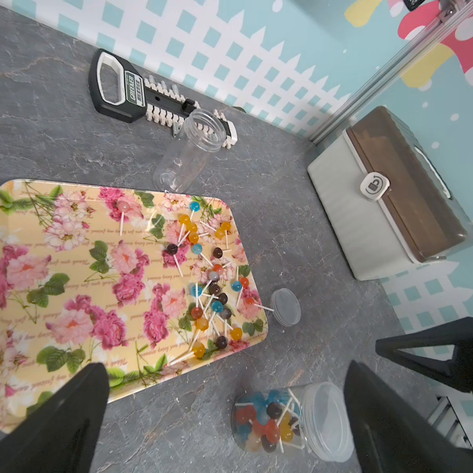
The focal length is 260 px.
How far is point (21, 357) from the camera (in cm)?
21.8
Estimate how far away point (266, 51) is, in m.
0.597
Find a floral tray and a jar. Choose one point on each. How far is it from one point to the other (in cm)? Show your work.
Floral tray: at (91, 298), depth ≈ 26.9 cm
Jar: at (288, 421), depth ≈ 24.7 cm
Gap across the image ≈ 22.0 cm
Depth gap = 26.9 - 24.7 = 2.2 cm
Straight-line distance = sqrt(gap across the image^2 + depth gap^2) = sqrt(22.0^2 + 2.2^2) = 22.1 cm
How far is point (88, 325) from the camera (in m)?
0.256
